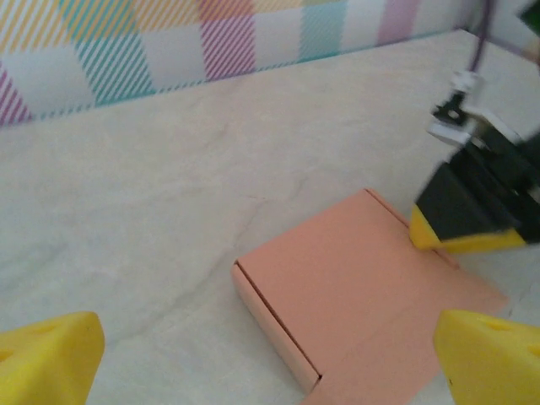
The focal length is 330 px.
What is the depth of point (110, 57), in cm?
46.5
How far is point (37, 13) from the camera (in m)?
0.40
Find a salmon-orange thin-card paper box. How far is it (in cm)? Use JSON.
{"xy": [346, 299], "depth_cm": 23.8}
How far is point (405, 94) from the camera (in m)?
0.51
